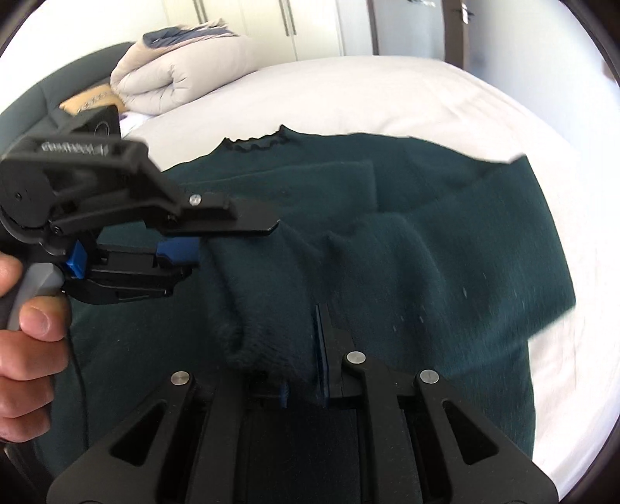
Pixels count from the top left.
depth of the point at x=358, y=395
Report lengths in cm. About 6.9 centimetres.
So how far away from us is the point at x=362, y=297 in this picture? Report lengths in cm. The camera is 14.9 centimetres from the point at x=362, y=297.
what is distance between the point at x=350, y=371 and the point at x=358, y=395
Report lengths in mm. Just about 10 millimetres.
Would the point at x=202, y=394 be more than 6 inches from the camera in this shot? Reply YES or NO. NO
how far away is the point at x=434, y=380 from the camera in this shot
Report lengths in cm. It's about 6.7 centimetres away.
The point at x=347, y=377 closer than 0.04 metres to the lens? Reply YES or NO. NO
